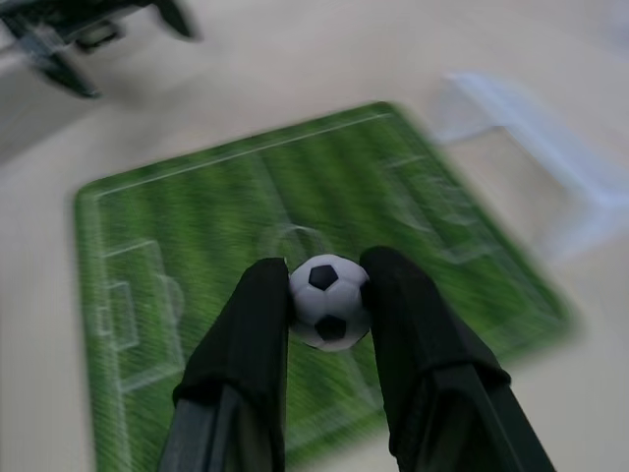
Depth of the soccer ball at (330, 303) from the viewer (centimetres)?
Estimated at 8.4 cm.
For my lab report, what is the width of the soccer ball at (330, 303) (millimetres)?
It measures about 15 mm.
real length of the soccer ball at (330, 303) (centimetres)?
It comes to about 2.2 cm.
